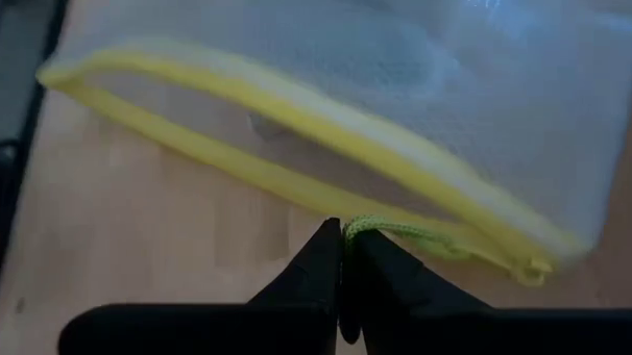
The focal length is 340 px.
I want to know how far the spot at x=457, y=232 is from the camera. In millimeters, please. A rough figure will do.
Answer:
145 mm
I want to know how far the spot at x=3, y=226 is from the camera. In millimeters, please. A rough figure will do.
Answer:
230 mm
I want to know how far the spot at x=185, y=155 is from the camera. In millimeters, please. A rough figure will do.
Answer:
212 mm
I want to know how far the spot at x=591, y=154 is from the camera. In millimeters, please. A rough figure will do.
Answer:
147 mm
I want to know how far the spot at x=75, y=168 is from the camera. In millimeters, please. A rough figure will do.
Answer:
234 mm
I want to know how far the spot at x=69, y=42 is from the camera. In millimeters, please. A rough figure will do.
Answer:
276 mm
